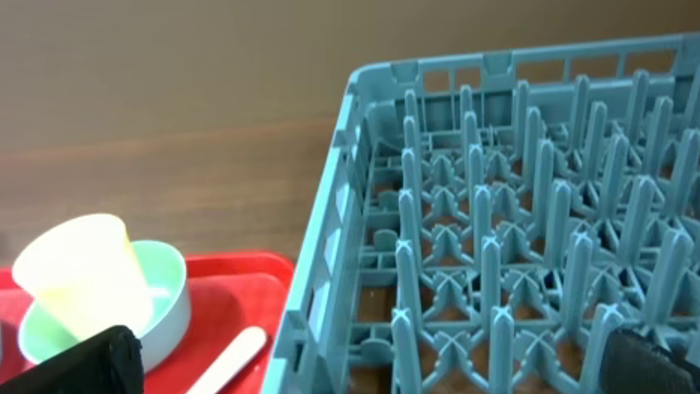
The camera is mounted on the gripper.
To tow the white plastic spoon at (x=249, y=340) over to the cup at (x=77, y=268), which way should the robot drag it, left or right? left
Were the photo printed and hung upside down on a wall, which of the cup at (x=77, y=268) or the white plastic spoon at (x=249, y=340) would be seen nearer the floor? the cup
